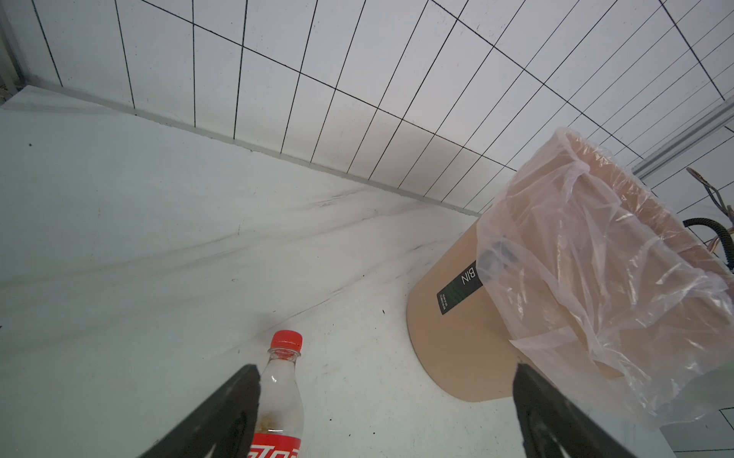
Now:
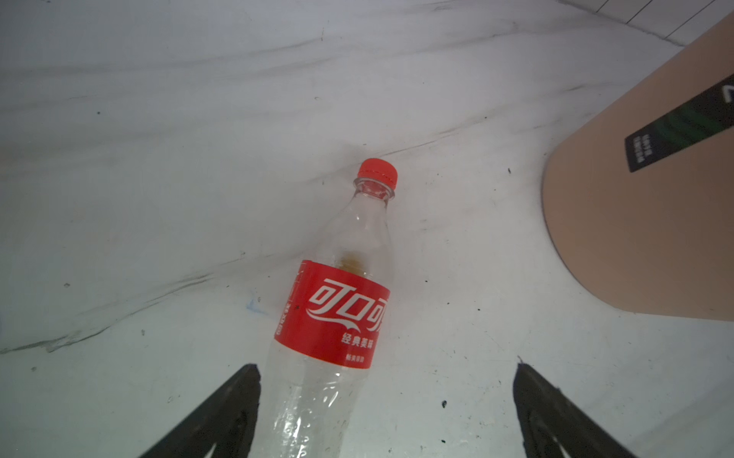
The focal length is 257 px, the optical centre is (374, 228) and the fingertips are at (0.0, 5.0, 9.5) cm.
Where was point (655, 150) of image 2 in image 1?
[448, 303]
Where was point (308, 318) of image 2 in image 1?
out of view
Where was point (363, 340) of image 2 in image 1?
out of view
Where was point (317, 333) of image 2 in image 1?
out of view
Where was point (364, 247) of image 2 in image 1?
[278, 407]
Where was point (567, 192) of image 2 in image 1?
[419, 324]
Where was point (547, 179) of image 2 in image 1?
[409, 313]
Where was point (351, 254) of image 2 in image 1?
[268, 416]
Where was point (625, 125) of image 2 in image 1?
[436, 285]
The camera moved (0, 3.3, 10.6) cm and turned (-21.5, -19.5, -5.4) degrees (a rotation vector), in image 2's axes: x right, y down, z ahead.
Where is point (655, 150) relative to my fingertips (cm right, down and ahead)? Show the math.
In image 1: (448, 303)
Lens distortion: small
With the camera's turn undone = (448, 303) rotated by (21.5, 19.5, 5.4) degrees = (548, 220)
Parallax in x = 548 - 655 = -107 px
Pixels from centre = 548 - 374 = 174 px
Depth = (focal length * move right - pixels from centre * move ahead) / parallax = (257 * 0 - 174 * 10.6) / (-107) = (0 - 1844.4) / (-107) = -1844.4 / (-107) = 17.2 cm
Right of the camera ~ 18.8 cm
Down from the camera ~ -4.9 cm
From the fingertips = (right, down, depth) - fingertips = (18.8, -4.9, 17.2) - (0.0, 5.0, 9.5) = (18.8, -9.9, 7.7) cm
Would closing now pinch that exact spot? no
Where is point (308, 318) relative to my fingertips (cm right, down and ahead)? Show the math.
In image 1: out of view, so can't triangulate
Estimated depth ~ 14.2 cm
Right of the camera ~ -3.7 cm
Down from the camera ~ 4.7 cm
From the fingertips = (right, down, depth) - fingertips = (-3.7, 4.7, 14.2) - (0.0, 5.0, 9.5) = (-3.7, -0.3, 4.7) cm
Would closing now pinch that exact spot? no
